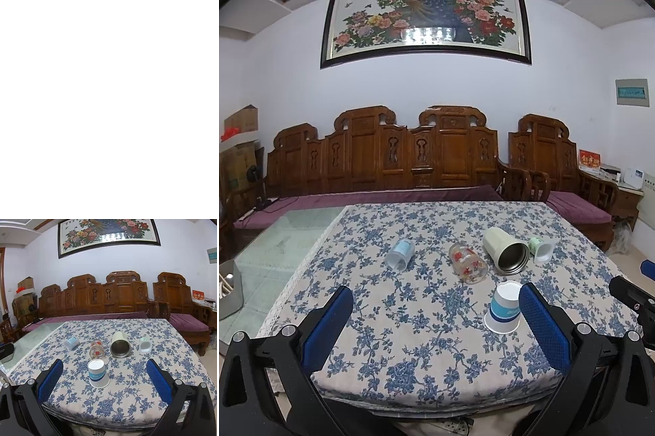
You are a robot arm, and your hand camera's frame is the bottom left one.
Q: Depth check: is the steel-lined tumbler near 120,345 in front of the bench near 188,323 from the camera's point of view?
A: Yep
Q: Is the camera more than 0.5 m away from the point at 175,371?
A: Nope
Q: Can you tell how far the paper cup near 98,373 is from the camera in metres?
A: 0.284 m
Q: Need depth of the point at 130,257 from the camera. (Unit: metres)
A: 1.312 m
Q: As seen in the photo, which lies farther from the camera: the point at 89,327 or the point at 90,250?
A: The point at 90,250
